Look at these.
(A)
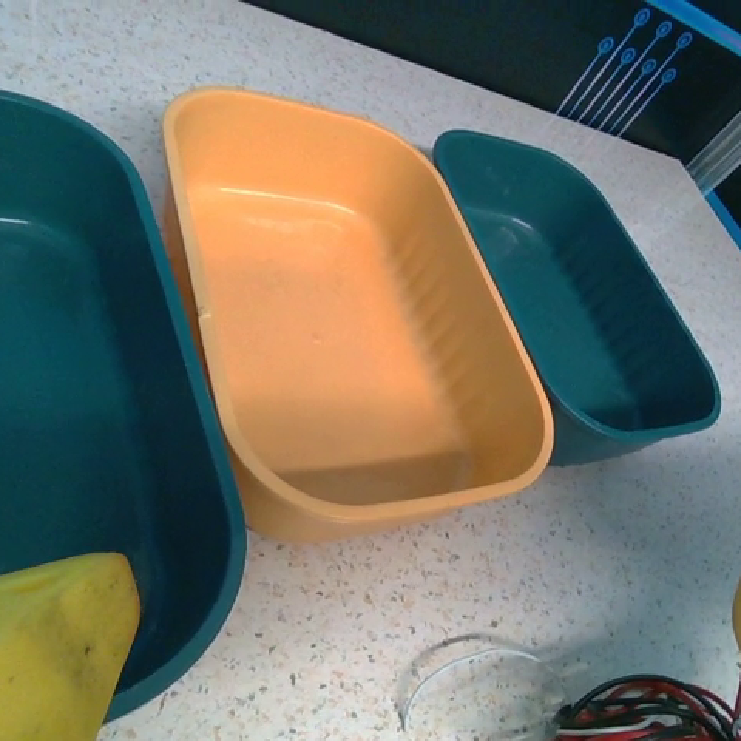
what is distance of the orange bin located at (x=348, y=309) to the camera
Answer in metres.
Depth: 0.358 m.
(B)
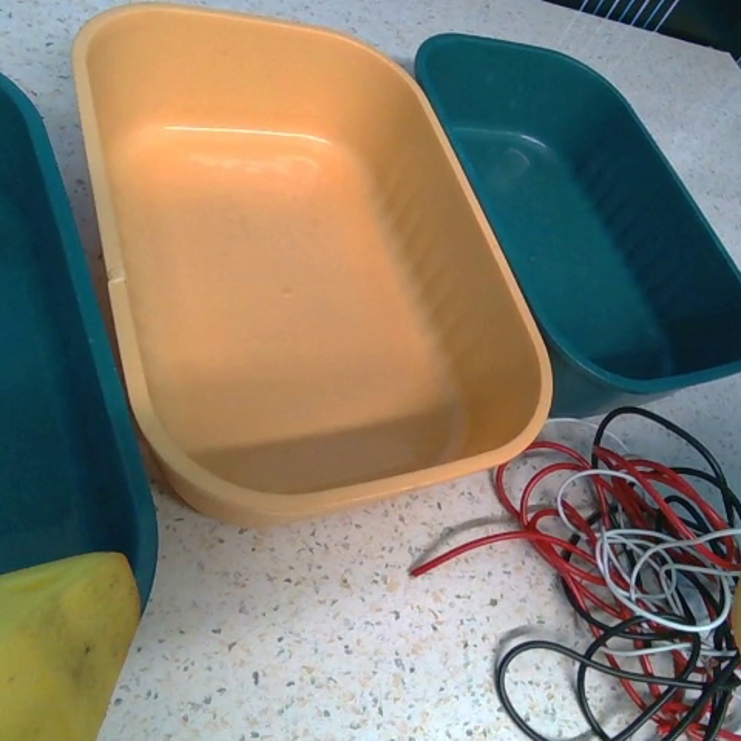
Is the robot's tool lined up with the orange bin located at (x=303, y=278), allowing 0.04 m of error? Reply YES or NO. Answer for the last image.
NO
